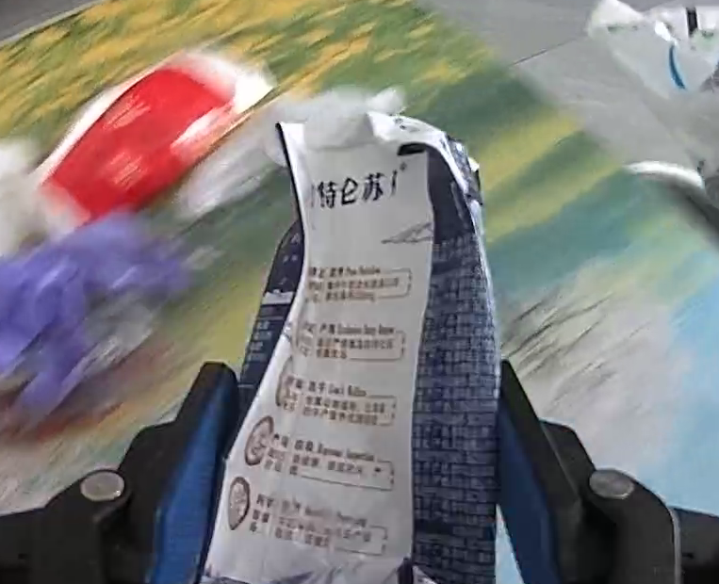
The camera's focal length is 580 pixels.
- How far does the camera sit from the printed floor mat at (602, 362) in centimeters?
- 23.5 centimetres
- How far does the camera sit from pixel (505, 261) in centimeters?
- 26.0 centimetres
- How far does the camera sit from pixel (236, 565) in centimeters?
- 9.5 centimetres
- How far does the camera sit from pixel (459, 527) in centimeters?
- 9.5 centimetres
- How far does the camera sit from pixel (258, 464) in centimeters?
- 10.1 centimetres
- How far does the camera sit from pixel (648, 486) in centimeters?
- 20.7 centimetres
- How far apart are pixel (505, 261) and the printed floor mat at (602, 362) in real space, point to point in centimeters?
- 6.4 centimetres
- What depth does the camera see pixel (271, 435) at in centimeters?
- 10.4 centimetres
